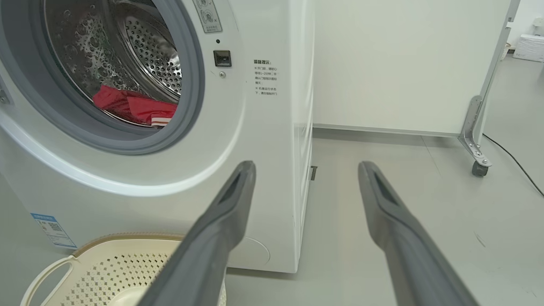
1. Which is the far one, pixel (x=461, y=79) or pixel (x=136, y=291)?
pixel (x=461, y=79)
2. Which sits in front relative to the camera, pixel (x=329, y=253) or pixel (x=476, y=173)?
pixel (x=329, y=253)
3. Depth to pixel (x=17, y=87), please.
439 millimeters
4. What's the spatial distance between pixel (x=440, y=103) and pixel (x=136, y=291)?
1041 millimeters
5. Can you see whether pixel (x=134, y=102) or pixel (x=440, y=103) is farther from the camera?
pixel (x=440, y=103)
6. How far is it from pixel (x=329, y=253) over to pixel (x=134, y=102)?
513 millimeters
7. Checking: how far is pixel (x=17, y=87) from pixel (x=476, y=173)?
1163 millimeters
